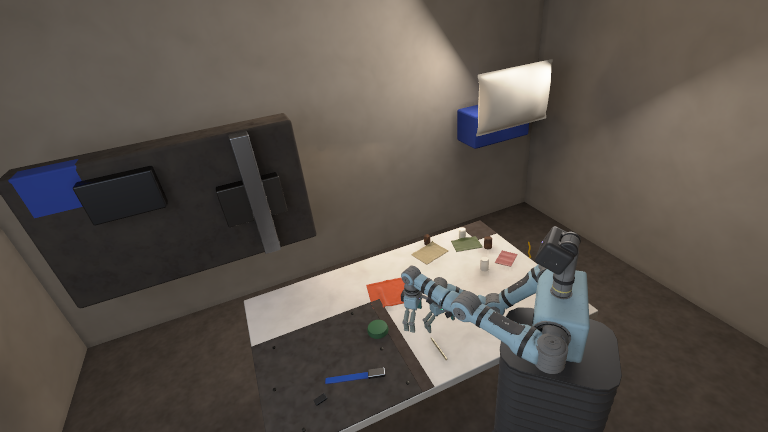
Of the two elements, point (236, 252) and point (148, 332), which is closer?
point (236, 252)

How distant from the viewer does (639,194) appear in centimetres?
311.9

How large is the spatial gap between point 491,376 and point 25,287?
10.483ft

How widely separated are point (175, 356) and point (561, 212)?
12.194ft

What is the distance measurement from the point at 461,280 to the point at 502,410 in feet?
2.85

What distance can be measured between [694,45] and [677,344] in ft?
6.45

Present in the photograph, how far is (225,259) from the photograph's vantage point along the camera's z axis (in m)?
2.42

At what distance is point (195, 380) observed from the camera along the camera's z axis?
281.0 centimetres

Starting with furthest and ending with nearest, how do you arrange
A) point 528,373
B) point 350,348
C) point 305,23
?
point 305,23 → point 350,348 → point 528,373

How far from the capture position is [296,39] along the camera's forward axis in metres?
2.79

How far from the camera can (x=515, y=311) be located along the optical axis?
1587 mm

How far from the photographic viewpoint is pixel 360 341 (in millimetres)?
1996

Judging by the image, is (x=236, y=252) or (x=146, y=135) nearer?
(x=236, y=252)

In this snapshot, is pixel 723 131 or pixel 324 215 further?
pixel 324 215

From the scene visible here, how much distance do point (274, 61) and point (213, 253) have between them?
55.87 inches

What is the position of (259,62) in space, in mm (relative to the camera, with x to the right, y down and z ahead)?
(-878, -1082, 2760)

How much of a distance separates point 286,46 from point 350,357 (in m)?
2.15

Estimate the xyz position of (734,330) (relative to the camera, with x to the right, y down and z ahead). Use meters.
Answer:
(2.437, 0.796, 2.721)

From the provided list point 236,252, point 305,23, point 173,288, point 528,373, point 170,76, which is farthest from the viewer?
point 173,288

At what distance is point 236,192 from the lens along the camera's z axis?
2189 millimetres

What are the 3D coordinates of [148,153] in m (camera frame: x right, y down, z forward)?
(-1.199, -0.318, 1.993)

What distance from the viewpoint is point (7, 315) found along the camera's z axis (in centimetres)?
239.9

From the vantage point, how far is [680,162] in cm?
275.7
